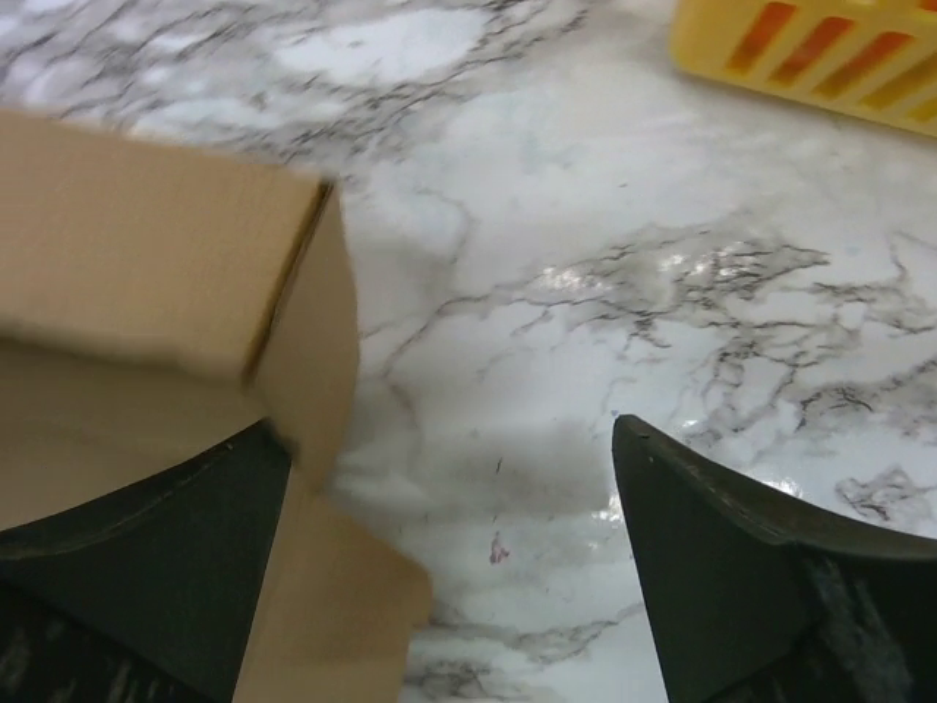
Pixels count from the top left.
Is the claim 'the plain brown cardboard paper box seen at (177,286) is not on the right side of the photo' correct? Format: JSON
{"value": "yes"}
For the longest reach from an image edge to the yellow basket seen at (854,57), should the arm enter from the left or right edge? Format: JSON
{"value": "left"}
